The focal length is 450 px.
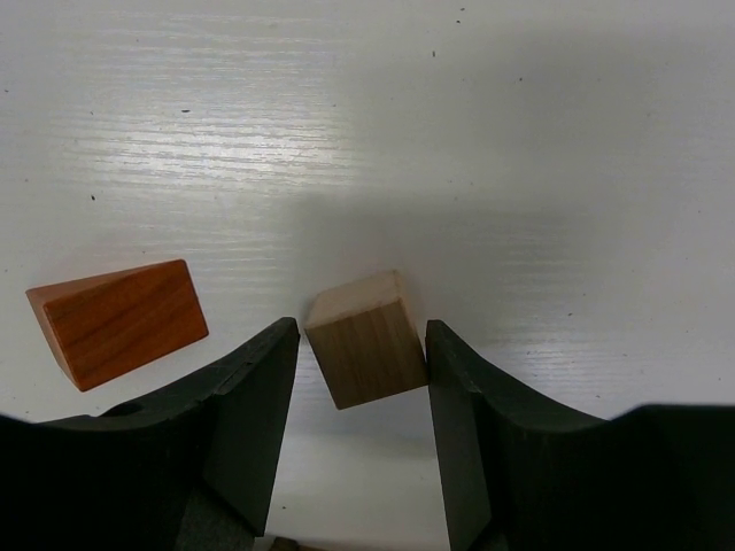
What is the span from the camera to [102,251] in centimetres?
15.2

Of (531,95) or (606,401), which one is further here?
(606,401)

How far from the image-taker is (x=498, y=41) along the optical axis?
0.134 meters

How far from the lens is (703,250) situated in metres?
0.152

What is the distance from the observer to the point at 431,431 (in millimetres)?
172

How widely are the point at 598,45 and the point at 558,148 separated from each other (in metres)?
0.031

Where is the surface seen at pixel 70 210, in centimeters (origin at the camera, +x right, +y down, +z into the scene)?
(-10.2, -2.1, 14.9)

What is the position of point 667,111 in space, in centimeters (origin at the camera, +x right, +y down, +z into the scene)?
(9.1, -5.0, 13.9)

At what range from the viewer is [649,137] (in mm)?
141

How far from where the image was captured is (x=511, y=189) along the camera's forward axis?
0.480ft

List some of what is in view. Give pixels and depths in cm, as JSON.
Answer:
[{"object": "light tan cube", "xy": [368, 344], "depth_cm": 13.3}, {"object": "white bench", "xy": [482, 138], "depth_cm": 14.2}, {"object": "reddish-orange wedge", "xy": [117, 321], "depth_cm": 14.0}]

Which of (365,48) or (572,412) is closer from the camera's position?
(572,412)

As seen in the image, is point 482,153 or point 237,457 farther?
point 482,153

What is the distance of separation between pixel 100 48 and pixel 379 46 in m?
0.084

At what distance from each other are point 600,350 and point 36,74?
0.207m

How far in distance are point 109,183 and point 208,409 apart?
0.105 m

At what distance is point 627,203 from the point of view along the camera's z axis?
0.147 meters

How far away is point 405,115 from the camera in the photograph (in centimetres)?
14.0
